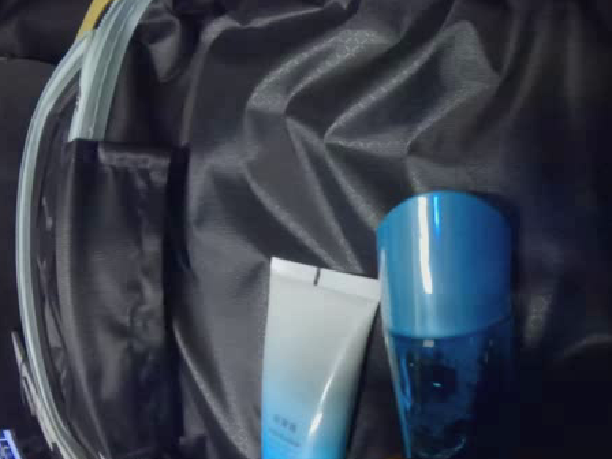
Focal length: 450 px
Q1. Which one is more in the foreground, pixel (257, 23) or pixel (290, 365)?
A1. Pixel (290, 365) is closer.

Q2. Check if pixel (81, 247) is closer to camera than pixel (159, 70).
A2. yes

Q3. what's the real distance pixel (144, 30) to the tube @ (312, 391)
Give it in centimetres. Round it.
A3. I get 19 centimeters.

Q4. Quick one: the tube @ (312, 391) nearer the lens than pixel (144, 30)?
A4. yes

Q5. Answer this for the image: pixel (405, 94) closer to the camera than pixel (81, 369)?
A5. yes

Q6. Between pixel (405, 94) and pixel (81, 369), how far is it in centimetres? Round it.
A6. Best guess: 16 centimeters.

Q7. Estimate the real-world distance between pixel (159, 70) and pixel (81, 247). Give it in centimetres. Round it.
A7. About 10 centimeters, straight-line.

